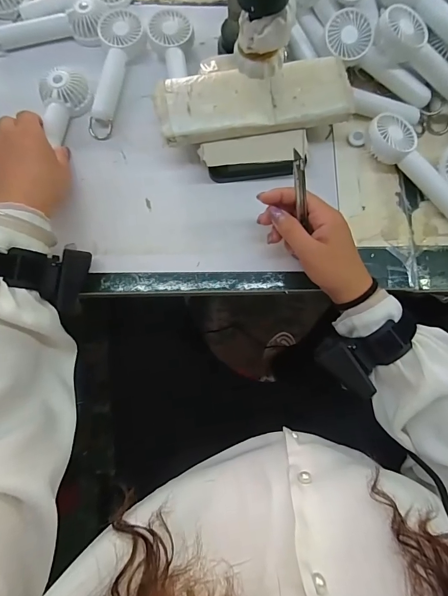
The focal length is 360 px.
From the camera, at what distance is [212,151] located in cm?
39.4

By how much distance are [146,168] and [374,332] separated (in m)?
0.32

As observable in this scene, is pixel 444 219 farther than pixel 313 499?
Yes

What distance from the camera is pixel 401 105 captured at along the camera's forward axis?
0.40 m

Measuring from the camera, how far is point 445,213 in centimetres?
39.1

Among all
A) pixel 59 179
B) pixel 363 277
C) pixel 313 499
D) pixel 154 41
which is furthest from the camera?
pixel 154 41

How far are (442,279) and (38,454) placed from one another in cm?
42.4

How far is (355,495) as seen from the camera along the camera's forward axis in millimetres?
256

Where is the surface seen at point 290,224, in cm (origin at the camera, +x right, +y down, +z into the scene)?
(6.6, -7.4, 34.8)

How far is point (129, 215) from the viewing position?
0.42m

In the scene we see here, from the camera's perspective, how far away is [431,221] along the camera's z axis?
0.40 metres

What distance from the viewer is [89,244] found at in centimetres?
41.4

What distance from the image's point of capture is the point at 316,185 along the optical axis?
0.42 meters

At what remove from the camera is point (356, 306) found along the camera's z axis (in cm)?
34.6

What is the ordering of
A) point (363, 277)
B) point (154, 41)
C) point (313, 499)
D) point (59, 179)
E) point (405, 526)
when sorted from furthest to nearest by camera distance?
point (154, 41) → point (59, 179) → point (363, 277) → point (313, 499) → point (405, 526)

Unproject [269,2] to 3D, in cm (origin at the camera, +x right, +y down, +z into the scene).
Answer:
(3.6, -23.3, 26.8)

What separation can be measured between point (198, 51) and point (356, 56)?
203 millimetres

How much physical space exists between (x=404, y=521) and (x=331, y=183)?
0.34 m

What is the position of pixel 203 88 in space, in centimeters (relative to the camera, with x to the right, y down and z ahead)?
(-2.3, -23.4, 38.7)

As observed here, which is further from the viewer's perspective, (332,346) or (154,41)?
(154,41)

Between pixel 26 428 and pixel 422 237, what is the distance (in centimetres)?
43.5

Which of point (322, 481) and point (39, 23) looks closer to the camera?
point (322, 481)

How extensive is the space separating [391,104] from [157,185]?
0.29m
